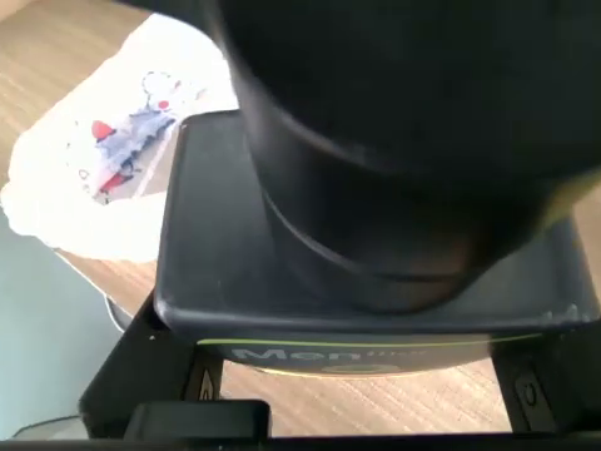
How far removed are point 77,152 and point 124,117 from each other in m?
0.091

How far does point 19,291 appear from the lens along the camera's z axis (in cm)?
124.0

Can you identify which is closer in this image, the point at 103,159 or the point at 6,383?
the point at 103,159

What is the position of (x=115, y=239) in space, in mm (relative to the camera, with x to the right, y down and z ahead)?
(-156, 12, 349)

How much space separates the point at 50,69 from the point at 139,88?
0.178 meters

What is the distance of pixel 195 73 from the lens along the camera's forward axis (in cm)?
52.1

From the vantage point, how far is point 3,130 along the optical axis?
52.9 cm

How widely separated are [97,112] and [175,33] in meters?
0.133

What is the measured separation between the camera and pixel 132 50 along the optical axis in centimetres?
50.8

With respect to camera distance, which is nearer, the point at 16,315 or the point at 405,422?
the point at 405,422

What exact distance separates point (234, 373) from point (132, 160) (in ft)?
0.931

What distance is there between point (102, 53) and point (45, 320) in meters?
0.903

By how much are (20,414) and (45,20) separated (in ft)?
3.224

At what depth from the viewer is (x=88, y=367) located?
111.0cm

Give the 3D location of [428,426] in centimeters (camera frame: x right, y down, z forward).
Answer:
(10.3, 16.1, 32.4)

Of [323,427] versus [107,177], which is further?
[107,177]

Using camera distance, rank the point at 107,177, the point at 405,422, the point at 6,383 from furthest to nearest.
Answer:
the point at 6,383 → the point at 107,177 → the point at 405,422

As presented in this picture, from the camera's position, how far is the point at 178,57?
0.509m

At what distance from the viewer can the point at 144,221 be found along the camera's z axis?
33.5 cm

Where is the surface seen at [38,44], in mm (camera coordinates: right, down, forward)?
(-396, -274, 621)

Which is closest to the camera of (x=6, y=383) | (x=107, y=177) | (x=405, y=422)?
(x=405, y=422)

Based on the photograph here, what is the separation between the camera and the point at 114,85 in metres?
0.493

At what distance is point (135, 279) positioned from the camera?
0.411 meters
